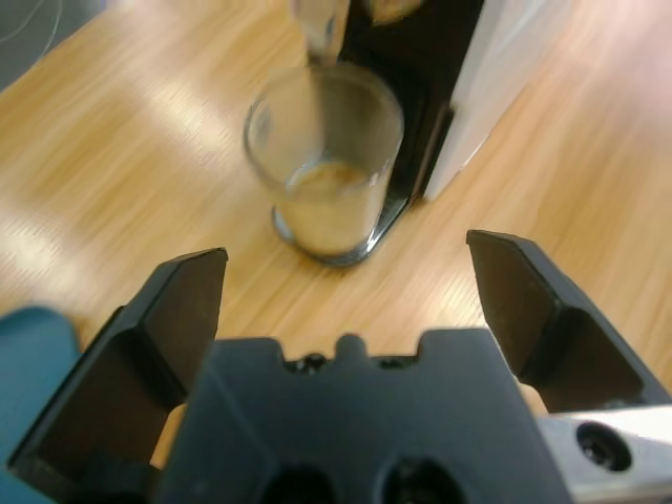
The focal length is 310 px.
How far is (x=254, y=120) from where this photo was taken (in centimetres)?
14.9

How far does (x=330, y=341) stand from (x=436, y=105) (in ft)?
0.52

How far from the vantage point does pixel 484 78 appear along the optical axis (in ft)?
0.45

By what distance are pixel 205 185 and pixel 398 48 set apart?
190mm

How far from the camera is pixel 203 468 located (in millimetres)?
42

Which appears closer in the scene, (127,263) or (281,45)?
(127,263)

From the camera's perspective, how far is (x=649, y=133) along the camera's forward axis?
26.7cm

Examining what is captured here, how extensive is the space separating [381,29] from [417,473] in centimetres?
15.9

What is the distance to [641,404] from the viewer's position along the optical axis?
5.6cm

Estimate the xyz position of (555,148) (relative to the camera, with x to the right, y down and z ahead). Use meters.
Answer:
(0.182, -0.105, 0.264)

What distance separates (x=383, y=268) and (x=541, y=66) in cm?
25.4

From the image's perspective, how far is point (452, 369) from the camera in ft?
0.17

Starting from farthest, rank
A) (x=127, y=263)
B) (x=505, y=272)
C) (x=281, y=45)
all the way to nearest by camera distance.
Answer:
1. (x=281, y=45)
2. (x=127, y=263)
3. (x=505, y=272)

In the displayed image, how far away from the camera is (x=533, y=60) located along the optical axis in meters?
0.23

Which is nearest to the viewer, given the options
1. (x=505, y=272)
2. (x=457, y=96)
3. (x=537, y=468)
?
(x=537, y=468)

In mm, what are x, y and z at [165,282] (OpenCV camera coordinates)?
(-49, 3, 86)

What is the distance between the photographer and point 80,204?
25.8 centimetres

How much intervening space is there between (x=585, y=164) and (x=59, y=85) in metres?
0.50

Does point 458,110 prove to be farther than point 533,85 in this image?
No

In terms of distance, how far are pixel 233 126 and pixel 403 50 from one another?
0.19 metres

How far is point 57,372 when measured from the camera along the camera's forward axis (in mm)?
216

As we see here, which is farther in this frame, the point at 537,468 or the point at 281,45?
the point at 281,45

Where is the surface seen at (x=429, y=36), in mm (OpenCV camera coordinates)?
(34, -94, 123)
